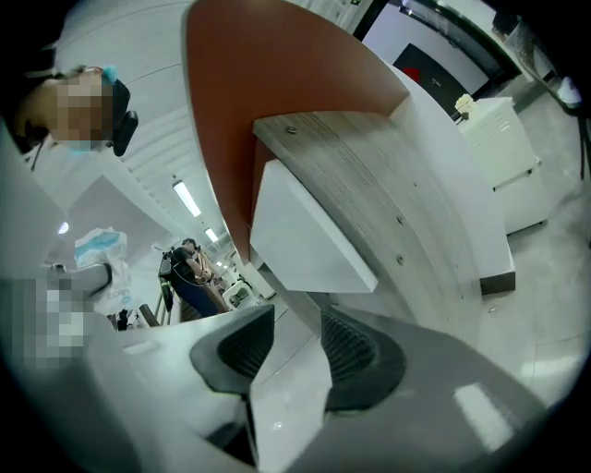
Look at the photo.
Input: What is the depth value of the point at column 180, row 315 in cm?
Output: About 270.1 cm.
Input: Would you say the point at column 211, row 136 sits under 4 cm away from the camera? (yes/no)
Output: No
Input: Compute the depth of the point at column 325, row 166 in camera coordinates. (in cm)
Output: Approximately 9.4 cm.
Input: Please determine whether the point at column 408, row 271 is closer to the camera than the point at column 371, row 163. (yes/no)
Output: Yes
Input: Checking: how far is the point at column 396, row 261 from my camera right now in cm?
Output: Close to 9.1 cm.
